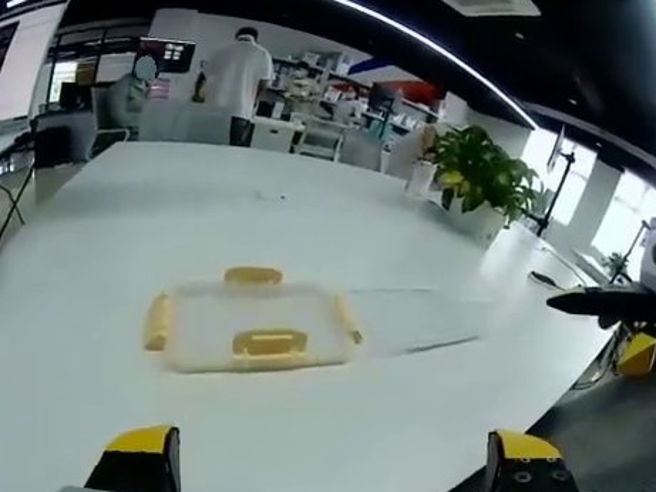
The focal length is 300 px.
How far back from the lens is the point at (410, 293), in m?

0.417 m

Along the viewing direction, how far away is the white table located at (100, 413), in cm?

14.3 cm

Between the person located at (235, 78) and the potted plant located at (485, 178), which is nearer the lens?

the potted plant

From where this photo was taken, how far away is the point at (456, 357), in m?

0.312 m

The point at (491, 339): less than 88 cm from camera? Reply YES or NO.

YES

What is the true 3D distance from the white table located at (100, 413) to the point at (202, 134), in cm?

141.7 cm

